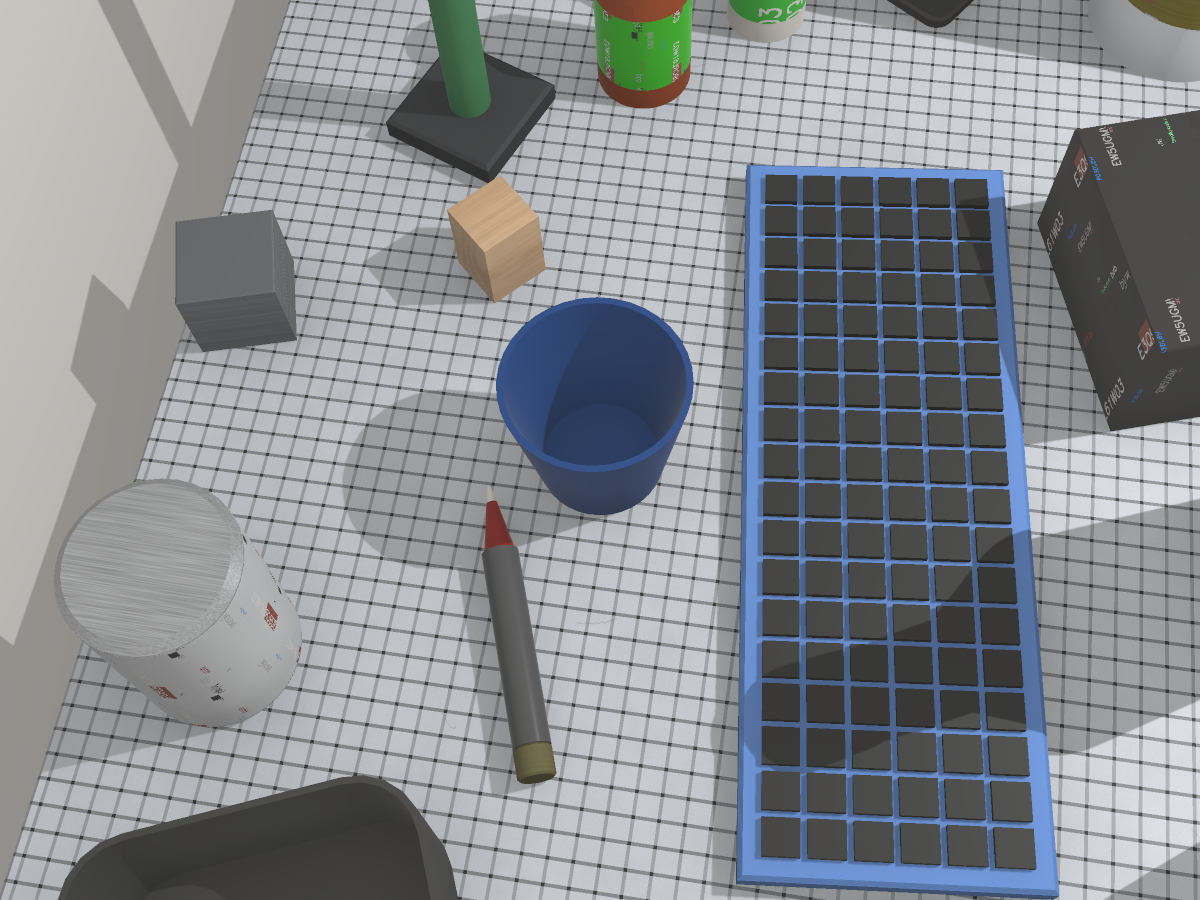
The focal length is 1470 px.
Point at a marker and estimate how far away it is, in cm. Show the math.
Position in the image: (516, 651)
Edges: (488, 486), (537, 782)
Size in pixels = sqrt((537 - 488)^2 + (782 - 486)^2) = 300 px
Actual size ≈ 14.1 cm
Depth = focal length * actual size / size in pixels = 1470 * 14.1 / 300 = 69.1 cm
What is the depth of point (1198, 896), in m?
0.60
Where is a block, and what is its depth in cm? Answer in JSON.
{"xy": [497, 238], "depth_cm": 69.9}
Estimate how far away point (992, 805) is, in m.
0.61
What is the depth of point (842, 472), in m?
0.68
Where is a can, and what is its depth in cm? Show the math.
Position in the image: (178, 602)
Edges: (120, 673), (244, 532)
Size in pixels = sqrt((244 - 120)^2 + (673 - 532)^2) = 188 px
Actual size ≈ 7.3 cm
Depth = focal length * actual size / size in pixels = 1470 * 7.3 / 188 = 57.1 cm
